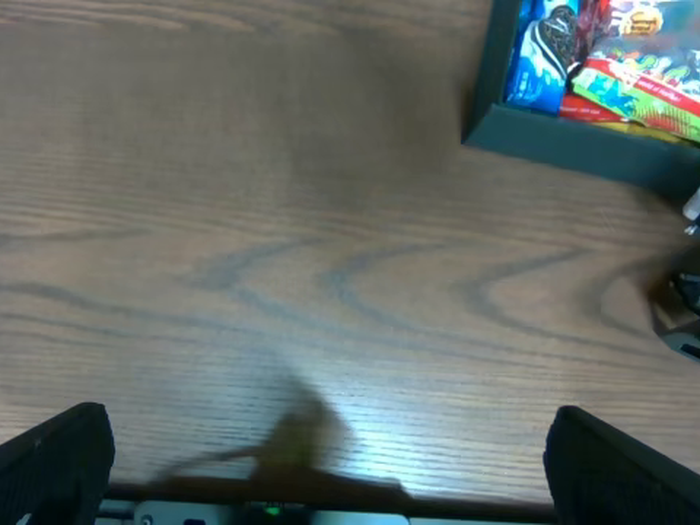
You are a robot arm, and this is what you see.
Could you estimate how far pixel 219,85 is from the camera? -> 0.40m
Work out how far pixel 245,177 is from the camera's viewpoint. -> 0.39m
What's the distance between pixel 225,51 and pixel 376,476? -> 0.37m
